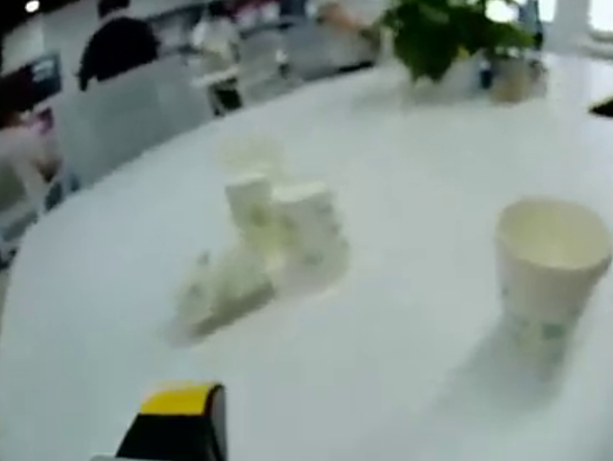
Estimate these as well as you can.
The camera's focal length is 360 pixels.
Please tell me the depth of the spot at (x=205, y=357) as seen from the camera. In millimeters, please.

That's 279 mm.

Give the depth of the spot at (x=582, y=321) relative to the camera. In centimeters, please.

It's 19.8 cm away.

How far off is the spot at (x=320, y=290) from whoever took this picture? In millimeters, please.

Approximately 311 mm.

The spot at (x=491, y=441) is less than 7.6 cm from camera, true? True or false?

False.

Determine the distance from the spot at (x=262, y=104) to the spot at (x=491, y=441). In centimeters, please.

About 112.7 cm apart.

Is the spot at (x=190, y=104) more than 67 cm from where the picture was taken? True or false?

True.

